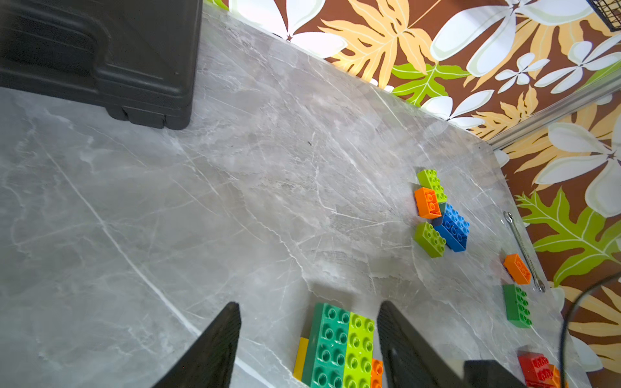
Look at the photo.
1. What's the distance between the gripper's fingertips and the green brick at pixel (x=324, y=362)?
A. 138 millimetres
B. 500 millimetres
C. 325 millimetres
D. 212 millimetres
A
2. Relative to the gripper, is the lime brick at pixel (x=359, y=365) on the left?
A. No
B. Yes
A
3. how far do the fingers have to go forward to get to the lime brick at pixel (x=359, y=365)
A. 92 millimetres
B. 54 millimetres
B
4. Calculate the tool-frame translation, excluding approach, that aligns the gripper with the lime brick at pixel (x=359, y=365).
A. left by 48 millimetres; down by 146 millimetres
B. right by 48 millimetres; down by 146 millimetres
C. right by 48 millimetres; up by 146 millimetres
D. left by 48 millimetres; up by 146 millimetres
B
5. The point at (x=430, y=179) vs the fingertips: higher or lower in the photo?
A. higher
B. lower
A
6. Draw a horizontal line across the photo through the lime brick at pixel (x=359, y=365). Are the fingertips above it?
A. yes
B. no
A
